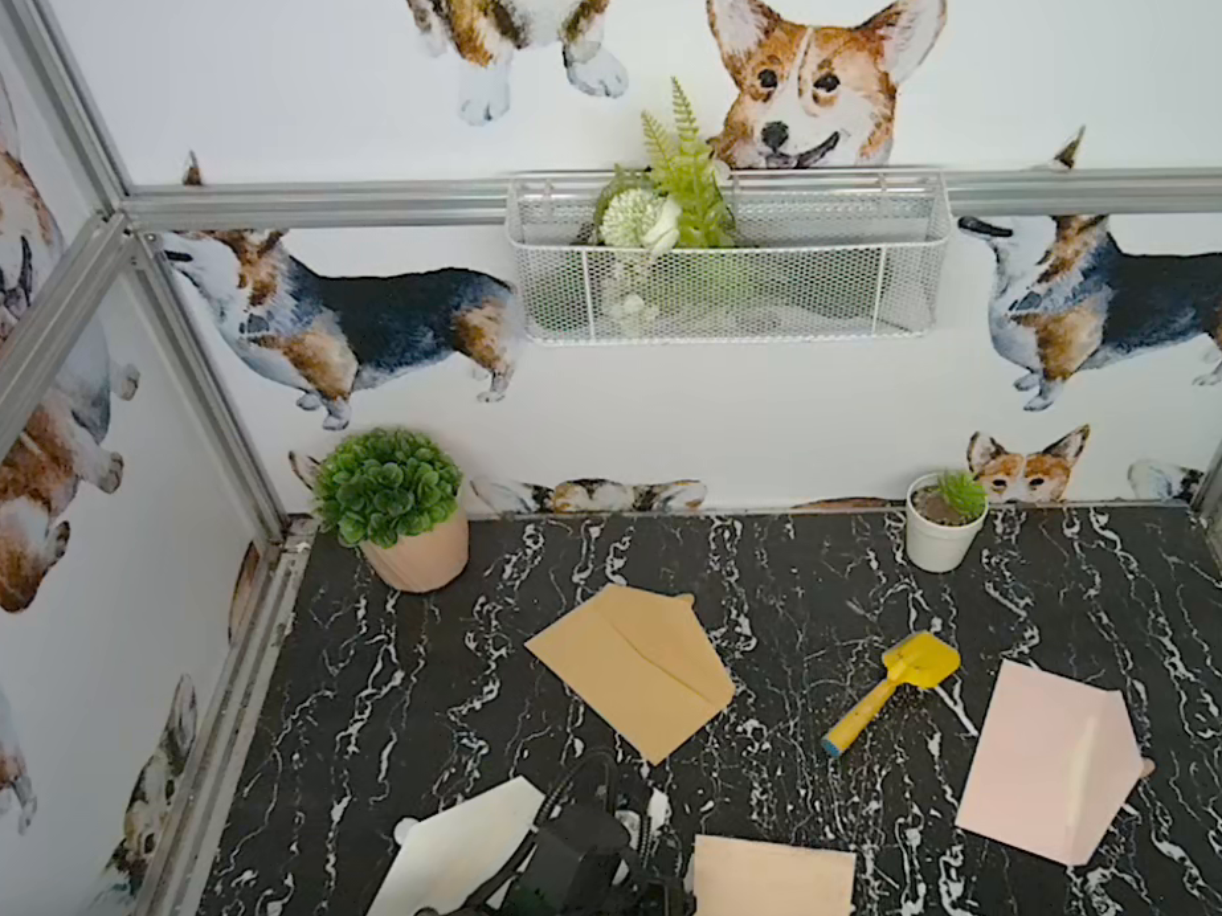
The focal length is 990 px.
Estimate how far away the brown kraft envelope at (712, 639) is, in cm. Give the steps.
Opposite edges: (686, 592), (738, 686)
True span: about 12.2 cm
Span in the image = sqrt((738 - 686)^2 + (686 - 592)^2) = 107 px
Depth = focal length * true span / span in the image = 990 * 12.2 / 107 = 112.9 cm
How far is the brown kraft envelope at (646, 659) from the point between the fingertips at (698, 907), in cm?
30.0
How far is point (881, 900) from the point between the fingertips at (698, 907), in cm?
17.4
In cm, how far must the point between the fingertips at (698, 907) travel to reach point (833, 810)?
17.9
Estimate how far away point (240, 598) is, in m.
1.21
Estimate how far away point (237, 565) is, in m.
1.21
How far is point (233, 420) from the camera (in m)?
1.13
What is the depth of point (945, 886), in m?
0.93
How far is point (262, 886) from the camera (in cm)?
93.3
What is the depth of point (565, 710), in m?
1.06
